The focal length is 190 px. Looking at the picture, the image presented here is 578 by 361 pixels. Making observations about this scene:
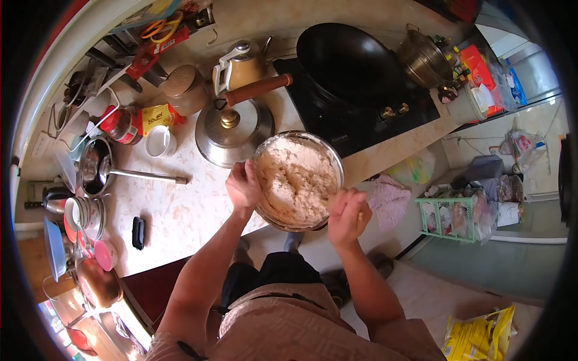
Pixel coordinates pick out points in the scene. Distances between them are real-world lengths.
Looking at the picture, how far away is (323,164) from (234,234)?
10.99 inches

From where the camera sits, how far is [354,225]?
257 mm

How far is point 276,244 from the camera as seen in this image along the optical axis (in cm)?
129.6

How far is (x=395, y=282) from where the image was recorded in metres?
0.801

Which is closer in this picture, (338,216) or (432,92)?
(338,216)

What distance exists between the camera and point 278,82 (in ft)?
1.185

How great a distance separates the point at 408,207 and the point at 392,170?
1.038 feet

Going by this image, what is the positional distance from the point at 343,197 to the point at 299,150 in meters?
0.202

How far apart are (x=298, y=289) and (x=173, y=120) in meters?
0.629

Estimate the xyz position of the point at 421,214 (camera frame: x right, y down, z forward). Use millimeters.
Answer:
(968, 255, 1133)

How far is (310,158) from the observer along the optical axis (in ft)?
1.509

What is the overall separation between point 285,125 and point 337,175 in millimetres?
220

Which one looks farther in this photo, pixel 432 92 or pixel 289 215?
pixel 432 92

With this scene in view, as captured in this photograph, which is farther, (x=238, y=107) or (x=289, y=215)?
(x=238, y=107)

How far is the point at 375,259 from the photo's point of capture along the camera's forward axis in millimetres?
1109

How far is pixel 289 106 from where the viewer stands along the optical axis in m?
0.555

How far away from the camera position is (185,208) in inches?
19.12

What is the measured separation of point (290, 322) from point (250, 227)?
0.304m

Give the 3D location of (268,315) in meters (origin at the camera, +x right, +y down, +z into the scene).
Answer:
(-0.043, 0.241, 0.264)

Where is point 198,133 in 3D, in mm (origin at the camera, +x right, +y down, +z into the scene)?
(-268, -133, 467)

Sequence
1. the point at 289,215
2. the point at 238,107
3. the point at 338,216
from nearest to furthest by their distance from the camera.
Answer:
the point at 338,216, the point at 289,215, the point at 238,107

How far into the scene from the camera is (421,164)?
95.7 centimetres

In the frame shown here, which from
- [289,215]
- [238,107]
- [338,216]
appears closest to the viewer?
[338,216]
